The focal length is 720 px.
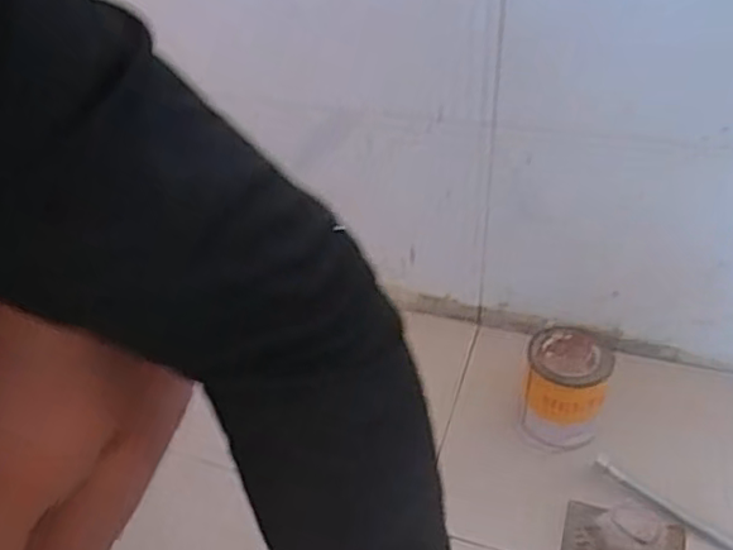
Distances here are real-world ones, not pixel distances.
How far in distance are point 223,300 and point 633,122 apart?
1.676ft

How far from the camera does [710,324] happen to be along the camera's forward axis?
2.538ft

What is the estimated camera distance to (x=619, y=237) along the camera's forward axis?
2.447 feet

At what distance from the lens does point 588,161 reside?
0.699m

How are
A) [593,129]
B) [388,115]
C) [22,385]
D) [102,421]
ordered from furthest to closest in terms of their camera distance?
[388,115]
[593,129]
[102,421]
[22,385]

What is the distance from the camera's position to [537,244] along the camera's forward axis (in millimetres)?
780

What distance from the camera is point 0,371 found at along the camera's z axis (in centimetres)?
28.3

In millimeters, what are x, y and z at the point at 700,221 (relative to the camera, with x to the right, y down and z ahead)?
(313, -50, 707)

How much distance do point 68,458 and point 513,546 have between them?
47.3 cm

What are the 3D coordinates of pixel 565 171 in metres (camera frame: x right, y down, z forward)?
(0.190, -0.100, 0.712)

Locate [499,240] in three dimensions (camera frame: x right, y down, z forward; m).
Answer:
(0.142, -0.037, 0.788)

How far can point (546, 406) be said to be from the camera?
716 millimetres

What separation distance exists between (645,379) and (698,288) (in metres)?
0.114

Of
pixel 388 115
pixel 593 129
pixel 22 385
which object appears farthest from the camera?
pixel 388 115

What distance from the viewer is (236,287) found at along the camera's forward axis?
26.3 centimetres

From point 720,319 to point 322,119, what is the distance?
45.8 cm

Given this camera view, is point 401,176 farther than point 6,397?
Yes

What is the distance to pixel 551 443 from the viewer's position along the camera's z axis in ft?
2.458

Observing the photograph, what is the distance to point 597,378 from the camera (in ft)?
2.283

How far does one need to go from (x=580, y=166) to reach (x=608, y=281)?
145 millimetres

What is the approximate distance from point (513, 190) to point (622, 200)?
0.334ft

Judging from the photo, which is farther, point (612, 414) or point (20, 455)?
point (612, 414)

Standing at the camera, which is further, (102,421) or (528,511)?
(528,511)
